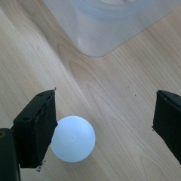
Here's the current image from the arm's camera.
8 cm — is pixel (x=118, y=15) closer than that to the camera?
No
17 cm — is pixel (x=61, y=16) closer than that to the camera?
No
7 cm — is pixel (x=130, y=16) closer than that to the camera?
No
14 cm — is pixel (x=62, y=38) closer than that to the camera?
No
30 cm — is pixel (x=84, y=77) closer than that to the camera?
Yes
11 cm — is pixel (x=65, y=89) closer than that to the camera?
No
